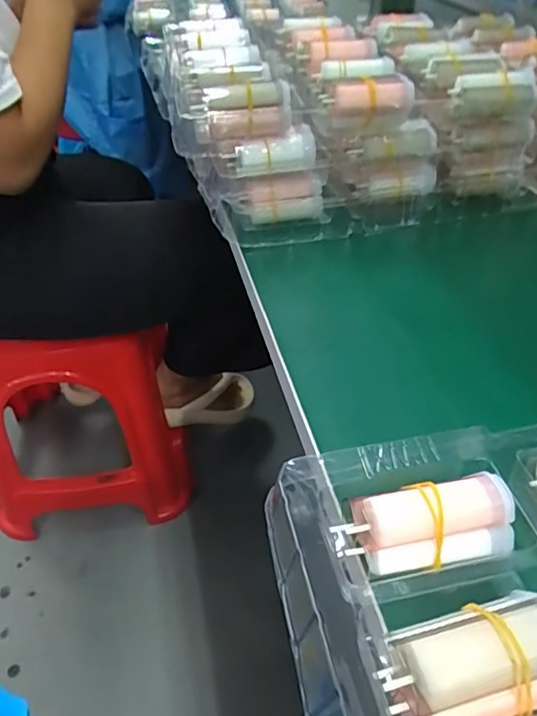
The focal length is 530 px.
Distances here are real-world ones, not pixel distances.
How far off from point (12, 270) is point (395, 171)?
0.52 metres

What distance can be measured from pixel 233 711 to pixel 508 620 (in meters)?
0.80

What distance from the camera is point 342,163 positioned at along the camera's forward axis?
1.455ft

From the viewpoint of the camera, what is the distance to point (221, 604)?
940 millimetres

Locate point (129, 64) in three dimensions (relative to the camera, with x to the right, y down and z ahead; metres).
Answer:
(-0.301, -0.637, 1.154)

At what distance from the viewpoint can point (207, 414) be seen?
1.04m

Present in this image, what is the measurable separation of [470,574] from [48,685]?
0.87 m

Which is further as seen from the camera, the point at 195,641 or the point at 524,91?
the point at 195,641

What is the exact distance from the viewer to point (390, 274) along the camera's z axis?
1.686ft

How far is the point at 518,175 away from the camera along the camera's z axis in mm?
489

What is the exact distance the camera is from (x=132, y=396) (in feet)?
2.74

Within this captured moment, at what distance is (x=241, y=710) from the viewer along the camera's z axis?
2.727 ft

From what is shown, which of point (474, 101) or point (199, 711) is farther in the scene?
point (199, 711)

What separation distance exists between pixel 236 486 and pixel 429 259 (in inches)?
26.54

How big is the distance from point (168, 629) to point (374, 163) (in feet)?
2.70

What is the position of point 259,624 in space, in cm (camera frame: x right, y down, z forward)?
(-1.5, 45.8, 91.5)

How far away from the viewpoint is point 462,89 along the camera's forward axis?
43.3cm

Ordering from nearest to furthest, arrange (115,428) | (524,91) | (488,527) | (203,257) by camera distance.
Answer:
(488,527)
(524,91)
(203,257)
(115,428)

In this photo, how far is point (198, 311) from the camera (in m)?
0.93

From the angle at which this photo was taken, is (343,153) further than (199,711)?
No

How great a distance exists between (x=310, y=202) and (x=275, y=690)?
0.76 m

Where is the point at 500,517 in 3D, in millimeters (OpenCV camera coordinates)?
(98, 67, 225)

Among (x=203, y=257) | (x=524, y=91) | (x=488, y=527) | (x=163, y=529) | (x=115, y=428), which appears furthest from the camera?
(x=115, y=428)
